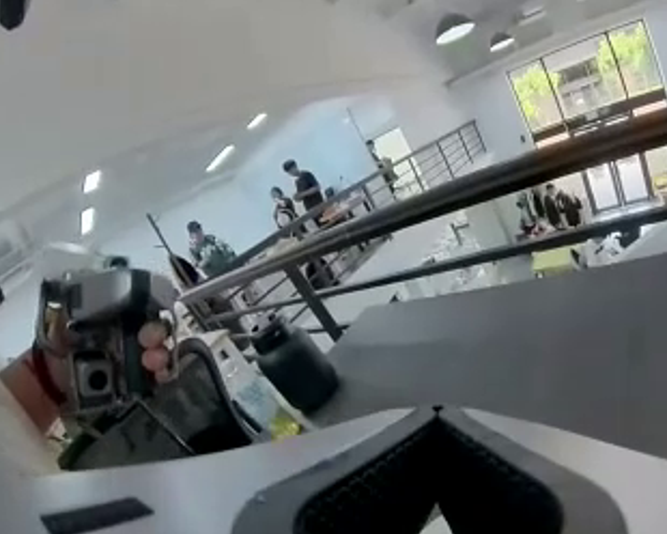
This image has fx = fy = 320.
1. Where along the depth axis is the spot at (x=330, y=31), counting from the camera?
Seen from the camera, the spot at (x=330, y=31) lies at a depth of 3.773 meters.
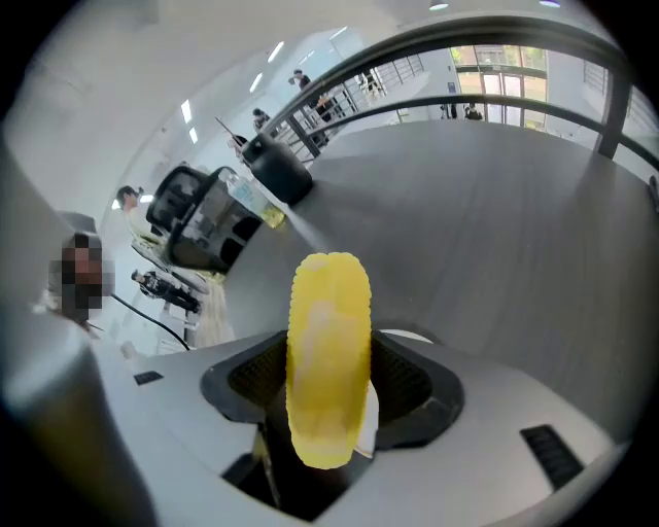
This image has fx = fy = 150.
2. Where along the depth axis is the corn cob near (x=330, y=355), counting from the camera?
Seen from the camera, the corn cob near (x=330, y=355) lies at a depth of 0.073 meters.
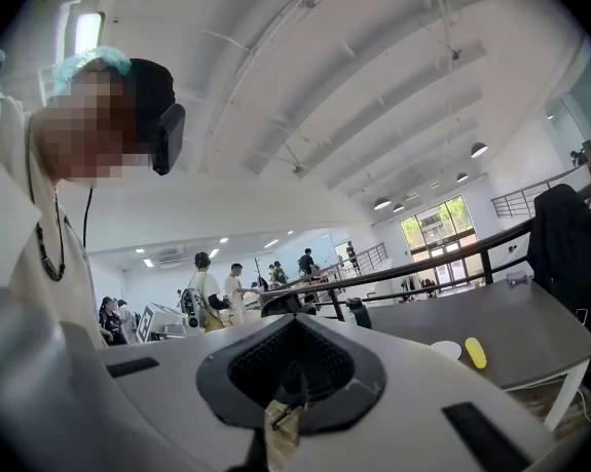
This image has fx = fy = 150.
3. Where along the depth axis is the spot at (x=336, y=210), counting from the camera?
Seen from the camera, the spot at (x=336, y=210) lies at a depth of 5.017 meters.
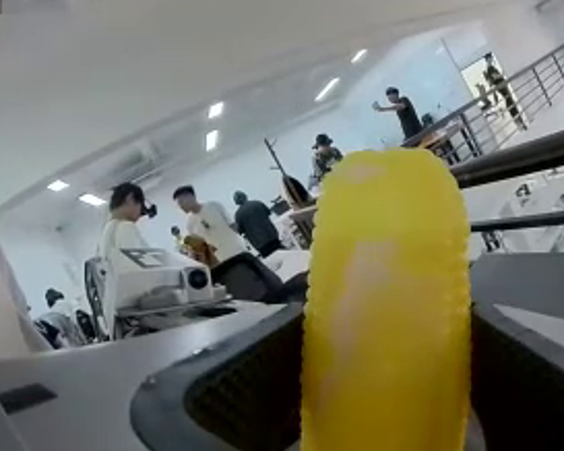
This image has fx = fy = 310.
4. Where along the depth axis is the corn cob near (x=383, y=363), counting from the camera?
Seen from the camera, the corn cob near (x=383, y=363) lies at a depth of 0.080 meters.
